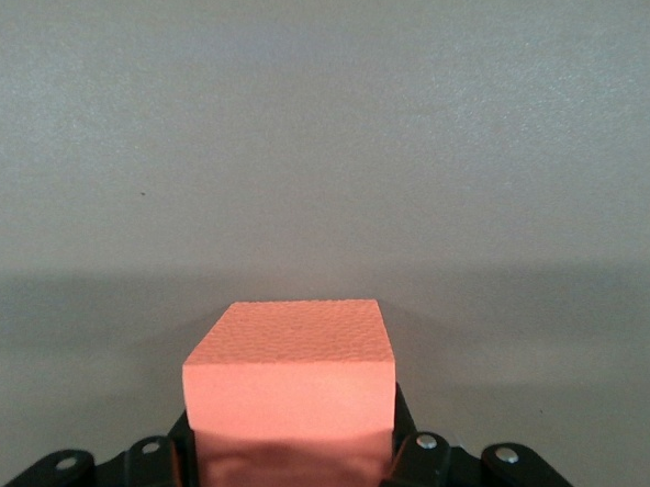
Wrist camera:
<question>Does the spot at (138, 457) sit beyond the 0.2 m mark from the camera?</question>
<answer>no</answer>
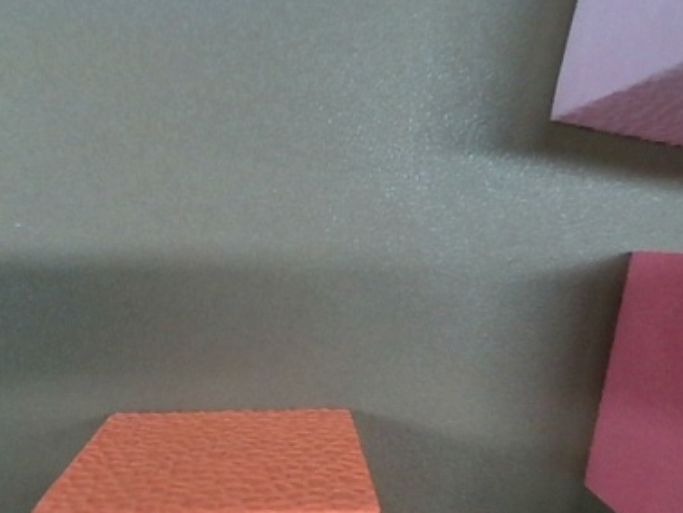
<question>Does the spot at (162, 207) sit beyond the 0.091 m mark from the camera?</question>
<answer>yes</answer>
